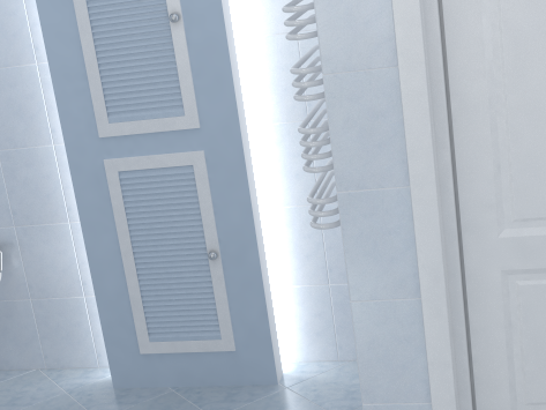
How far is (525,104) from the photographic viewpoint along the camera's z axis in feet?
9.29

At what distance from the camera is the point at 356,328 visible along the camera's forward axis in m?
3.01

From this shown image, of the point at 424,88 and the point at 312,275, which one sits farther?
the point at 312,275

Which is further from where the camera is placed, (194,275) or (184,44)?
(194,275)

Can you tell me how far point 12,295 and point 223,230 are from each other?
1.11m

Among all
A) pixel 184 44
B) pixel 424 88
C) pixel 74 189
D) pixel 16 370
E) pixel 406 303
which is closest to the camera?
pixel 424 88

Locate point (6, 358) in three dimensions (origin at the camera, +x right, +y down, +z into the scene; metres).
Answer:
(-1.19, 0.68, 4.49)

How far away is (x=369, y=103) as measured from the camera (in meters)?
2.80

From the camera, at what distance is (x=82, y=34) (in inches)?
147

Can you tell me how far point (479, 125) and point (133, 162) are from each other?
1.47 m

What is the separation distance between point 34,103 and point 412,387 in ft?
6.48

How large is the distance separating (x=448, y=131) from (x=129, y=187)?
146 cm

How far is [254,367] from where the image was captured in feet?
13.2

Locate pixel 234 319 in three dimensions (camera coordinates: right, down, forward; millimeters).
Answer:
(-149, 446, 3976)

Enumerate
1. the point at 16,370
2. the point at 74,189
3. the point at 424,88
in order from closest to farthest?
the point at 424,88, the point at 74,189, the point at 16,370

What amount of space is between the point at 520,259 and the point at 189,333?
153 cm

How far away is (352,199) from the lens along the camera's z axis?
289 centimetres

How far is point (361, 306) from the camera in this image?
2.98 m

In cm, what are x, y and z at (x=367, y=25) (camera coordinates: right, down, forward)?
(25, -47, 274)

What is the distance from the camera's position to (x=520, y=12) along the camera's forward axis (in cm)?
276

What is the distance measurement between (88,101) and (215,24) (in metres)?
0.58

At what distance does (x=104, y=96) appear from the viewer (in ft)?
12.5

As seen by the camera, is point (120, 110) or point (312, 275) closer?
point (120, 110)
